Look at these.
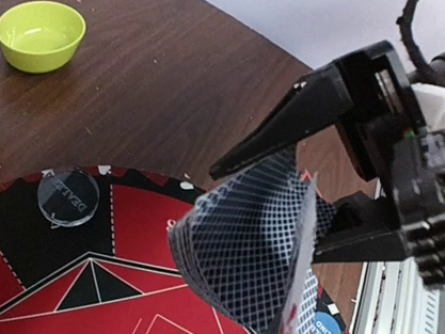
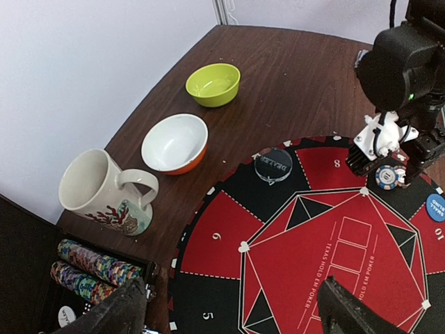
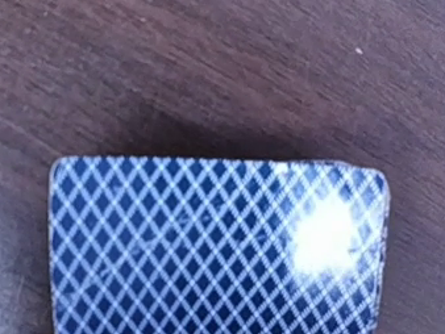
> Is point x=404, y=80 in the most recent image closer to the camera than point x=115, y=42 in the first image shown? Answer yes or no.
Yes.
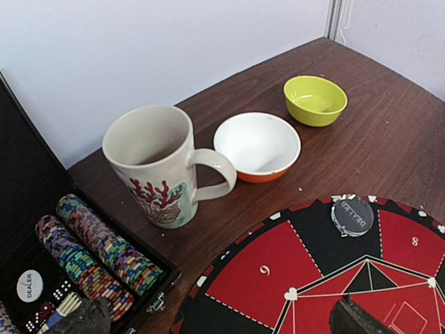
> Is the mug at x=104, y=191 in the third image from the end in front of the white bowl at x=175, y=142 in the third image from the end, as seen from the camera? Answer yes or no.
Yes.
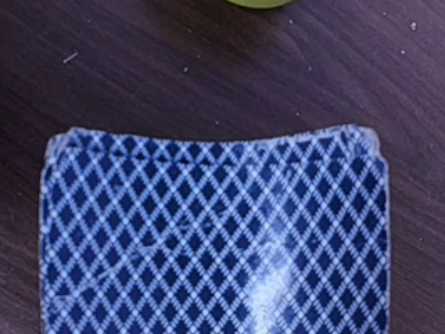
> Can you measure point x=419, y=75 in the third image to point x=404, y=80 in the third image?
0.2in.
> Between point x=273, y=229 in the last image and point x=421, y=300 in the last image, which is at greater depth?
Point x=421, y=300 in the last image.
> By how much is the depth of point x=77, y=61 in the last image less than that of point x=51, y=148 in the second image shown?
4.3in.
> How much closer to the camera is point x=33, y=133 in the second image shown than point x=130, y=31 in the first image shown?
7.7in.
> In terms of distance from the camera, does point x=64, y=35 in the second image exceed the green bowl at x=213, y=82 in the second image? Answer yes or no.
No.
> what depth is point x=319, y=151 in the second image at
14.7in.
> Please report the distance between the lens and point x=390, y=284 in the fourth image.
10.8in.
